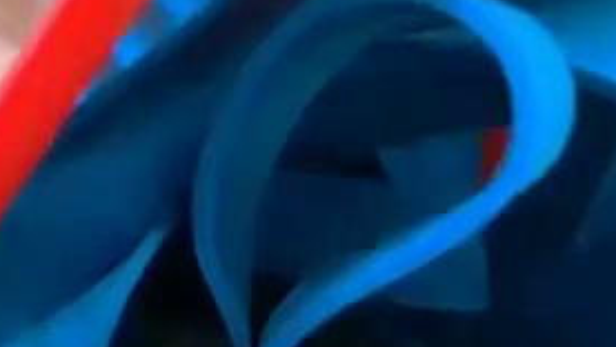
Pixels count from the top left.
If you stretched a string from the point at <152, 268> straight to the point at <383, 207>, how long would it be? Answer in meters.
Roughly 0.035 m

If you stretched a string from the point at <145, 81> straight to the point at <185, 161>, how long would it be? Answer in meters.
Roughly 0.011 m

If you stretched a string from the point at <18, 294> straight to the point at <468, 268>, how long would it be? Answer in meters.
Roughly 0.062 m

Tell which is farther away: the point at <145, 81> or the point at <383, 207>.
The point at <383, 207>

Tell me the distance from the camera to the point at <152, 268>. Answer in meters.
Roughly 0.087 m

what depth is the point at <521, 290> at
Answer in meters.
Roughly 0.108 m

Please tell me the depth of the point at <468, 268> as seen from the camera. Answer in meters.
Roughly 0.107 m

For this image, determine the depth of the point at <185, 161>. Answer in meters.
Roughly 0.088 m

